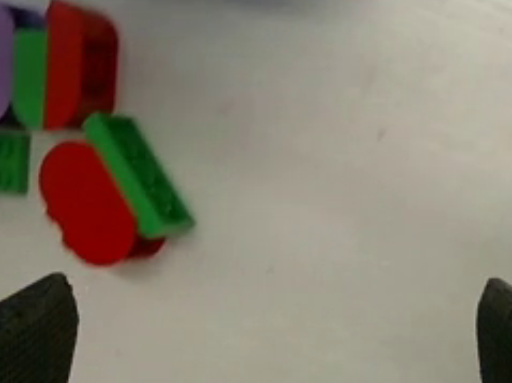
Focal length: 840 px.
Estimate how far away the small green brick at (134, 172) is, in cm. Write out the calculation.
True span ≈ 6.6 cm
Endpoints: (98, 113), (171, 232)
Span in pixels = √((171 - 98)² + (232 - 113)²) = 140 px
Distance = focal length × true span / span in pixels = 840 × 6.6 / 140 = 39.6 cm
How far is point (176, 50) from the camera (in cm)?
40.6
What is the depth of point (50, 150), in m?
0.43
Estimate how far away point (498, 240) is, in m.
0.36
